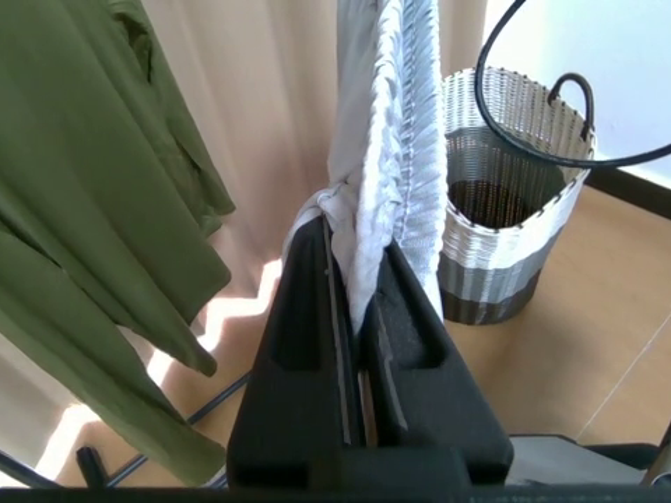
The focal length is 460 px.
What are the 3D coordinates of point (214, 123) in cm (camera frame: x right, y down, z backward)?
(-21.8, -23.1, -80.7)

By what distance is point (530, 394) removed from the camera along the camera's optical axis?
3.445ft

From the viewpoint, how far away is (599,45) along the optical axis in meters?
1.176

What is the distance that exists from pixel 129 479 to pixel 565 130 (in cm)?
114.7

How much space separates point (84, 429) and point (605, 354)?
47.37 inches

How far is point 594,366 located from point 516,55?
0.861m

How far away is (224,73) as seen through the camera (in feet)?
2.526

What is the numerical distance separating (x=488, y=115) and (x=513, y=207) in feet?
0.810

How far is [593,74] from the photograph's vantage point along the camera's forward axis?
122.5cm

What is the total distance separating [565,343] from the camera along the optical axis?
112.3 cm

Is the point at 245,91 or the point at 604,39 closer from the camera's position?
the point at 245,91

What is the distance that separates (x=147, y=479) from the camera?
927mm

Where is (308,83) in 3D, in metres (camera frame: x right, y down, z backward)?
(-0.055, -0.337, -0.904)

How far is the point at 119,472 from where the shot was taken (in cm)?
91.9

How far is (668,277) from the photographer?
4.035 feet

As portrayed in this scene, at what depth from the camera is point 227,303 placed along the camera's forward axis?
1.091m

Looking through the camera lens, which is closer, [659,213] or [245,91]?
[245,91]

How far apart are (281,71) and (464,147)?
1.561 feet

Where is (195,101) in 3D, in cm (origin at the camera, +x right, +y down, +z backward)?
(-23.9, -25.6, -75.9)

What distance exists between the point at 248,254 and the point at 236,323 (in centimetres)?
20.3
